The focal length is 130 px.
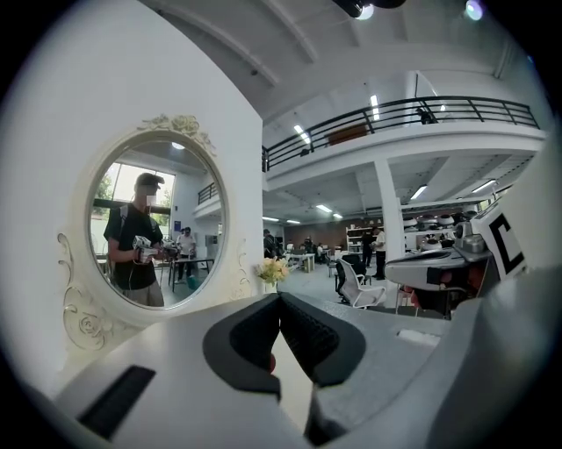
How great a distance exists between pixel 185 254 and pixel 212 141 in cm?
44.4

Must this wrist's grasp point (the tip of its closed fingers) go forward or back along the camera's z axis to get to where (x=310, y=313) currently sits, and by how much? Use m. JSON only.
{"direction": "back", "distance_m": 0.040}

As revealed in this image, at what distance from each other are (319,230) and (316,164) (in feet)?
10.88

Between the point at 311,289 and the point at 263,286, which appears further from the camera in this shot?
the point at 311,289

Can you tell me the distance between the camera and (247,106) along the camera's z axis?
677 millimetres

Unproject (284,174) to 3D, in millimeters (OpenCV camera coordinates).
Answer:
(90, -1119, 2833)

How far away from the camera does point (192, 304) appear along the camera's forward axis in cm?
33.8

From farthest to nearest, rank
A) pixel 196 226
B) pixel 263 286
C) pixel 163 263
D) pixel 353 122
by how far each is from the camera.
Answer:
pixel 353 122
pixel 263 286
pixel 196 226
pixel 163 263

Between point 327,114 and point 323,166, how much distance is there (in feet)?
8.15

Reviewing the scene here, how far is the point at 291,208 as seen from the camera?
4361mm

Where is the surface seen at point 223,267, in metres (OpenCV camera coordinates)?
(-0.211, 0.154, 0.455)

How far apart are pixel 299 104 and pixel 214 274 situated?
4.39m

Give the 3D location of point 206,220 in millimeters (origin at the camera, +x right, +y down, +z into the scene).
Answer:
(-273, -18, 453)

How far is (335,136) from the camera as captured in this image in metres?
2.47

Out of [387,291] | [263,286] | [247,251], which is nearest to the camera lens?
[247,251]

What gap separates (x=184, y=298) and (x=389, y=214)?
7.628ft

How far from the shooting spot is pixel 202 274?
1.352 ft

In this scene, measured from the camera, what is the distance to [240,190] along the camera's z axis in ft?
1.93

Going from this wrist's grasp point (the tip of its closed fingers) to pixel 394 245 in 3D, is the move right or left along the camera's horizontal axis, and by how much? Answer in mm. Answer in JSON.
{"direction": "right", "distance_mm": 1623}

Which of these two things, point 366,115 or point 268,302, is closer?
point 268,302

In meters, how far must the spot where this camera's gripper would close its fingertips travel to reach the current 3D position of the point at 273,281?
0.51

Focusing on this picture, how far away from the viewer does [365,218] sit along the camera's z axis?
4527mm

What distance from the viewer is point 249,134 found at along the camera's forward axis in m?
0.68

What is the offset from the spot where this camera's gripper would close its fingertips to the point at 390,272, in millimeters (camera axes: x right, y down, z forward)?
(130, 6, 25)

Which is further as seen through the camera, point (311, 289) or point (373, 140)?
point (311, 289)

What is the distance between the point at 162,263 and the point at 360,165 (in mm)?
2619

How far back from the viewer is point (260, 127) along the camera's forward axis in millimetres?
797
